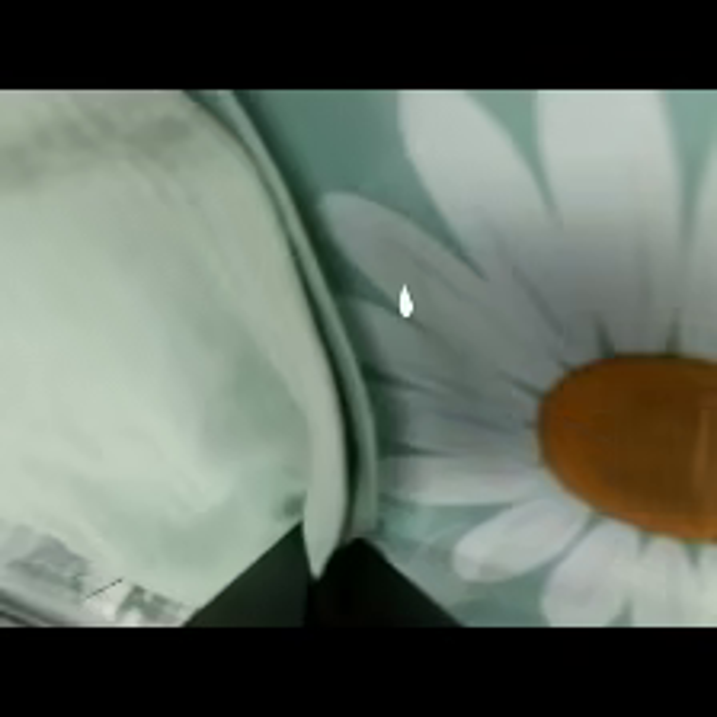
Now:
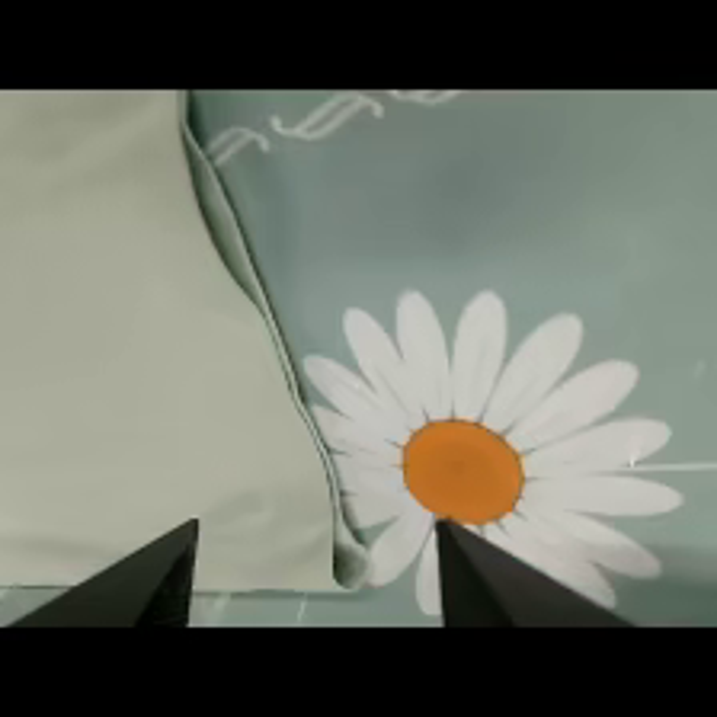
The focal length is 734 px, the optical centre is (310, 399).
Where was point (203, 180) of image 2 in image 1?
out of view
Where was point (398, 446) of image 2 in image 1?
[532, 391]
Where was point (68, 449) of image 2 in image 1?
out of view
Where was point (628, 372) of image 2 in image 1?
out of view
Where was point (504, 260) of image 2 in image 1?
out of view
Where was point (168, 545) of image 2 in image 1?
on the gripper
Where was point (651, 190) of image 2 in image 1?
out of view
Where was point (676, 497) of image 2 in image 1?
out of view
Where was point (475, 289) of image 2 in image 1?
out of view
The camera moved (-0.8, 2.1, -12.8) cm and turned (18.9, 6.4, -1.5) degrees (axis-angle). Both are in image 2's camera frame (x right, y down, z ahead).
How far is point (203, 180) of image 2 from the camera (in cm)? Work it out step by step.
Match in image 1: out of view, so can't triangulate
Estimated depth ≈ 22.4 cm
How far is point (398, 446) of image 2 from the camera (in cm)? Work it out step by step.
Match in image 1: (532, 391)
Lens distortion: small
With the camera's turn undone = (532, 391) rotated by (-18.9, -6.4, 1.5) degrees = (451, 643)
Parallax in y = 643 - 446 = 197 px
Pixels from centre = 643 - 399 = 244 px
Depth = (focal length * move down - pixels from centre * move ahead) / parallax = (734 * 2.1 - 244 * (-12.8)) / 197 = (1541.4 - (-3123.2)) / 197 = 4664.6 / 197 = 23.7 cm
